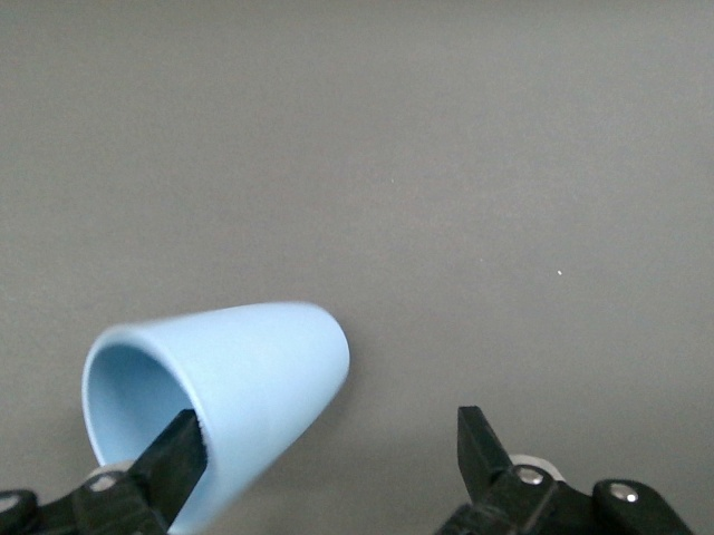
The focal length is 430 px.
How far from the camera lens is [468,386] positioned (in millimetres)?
281

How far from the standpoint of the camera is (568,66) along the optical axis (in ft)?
1.21

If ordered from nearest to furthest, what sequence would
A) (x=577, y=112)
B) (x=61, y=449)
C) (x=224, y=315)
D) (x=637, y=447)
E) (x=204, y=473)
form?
(x=204, y=473)
(x=224, y=315)
(x=61, y=449)
(x=637, y=447)
(x=577, y=112)

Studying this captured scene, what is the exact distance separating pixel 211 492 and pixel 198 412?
3.0 cm

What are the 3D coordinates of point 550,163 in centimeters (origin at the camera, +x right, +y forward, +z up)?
(15.0, 34.0, 8.6)

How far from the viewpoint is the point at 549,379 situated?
0.30 meters

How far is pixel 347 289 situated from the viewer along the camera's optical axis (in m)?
0.28

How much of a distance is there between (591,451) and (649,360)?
86mm

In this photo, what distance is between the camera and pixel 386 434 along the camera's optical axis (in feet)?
0.86

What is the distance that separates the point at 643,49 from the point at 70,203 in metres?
0.48

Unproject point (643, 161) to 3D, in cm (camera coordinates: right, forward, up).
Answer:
(24.1, 36.5, 9.5)

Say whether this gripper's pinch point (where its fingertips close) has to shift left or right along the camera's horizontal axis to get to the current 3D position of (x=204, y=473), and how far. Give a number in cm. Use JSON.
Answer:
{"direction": "left", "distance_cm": 4.3}

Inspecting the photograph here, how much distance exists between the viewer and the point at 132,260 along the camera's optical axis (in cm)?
24.9

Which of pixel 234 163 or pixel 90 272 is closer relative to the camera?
pixel 90 272

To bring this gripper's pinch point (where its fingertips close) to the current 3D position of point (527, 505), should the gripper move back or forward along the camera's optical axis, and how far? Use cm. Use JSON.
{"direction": "back", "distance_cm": 7.0}

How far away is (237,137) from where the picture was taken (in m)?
0.28

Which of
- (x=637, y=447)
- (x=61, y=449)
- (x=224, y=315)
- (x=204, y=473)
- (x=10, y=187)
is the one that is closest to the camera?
(x=204, y=473)

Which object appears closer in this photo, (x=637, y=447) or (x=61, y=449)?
(x=61, y=449)

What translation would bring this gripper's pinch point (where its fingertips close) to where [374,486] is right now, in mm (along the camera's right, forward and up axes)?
(18, 89, -64)

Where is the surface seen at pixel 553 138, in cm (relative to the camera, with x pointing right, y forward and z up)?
(15.6, 34.7, 10.8)

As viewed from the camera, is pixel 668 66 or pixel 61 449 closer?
pixel 61 449

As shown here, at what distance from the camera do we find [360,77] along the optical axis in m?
0.32

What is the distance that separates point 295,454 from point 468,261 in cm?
16.8

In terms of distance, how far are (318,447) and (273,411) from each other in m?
0.09

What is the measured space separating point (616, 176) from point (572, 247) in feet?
0.27

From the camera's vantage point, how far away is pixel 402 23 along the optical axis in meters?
0.34

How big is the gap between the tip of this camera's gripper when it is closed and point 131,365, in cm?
8.8
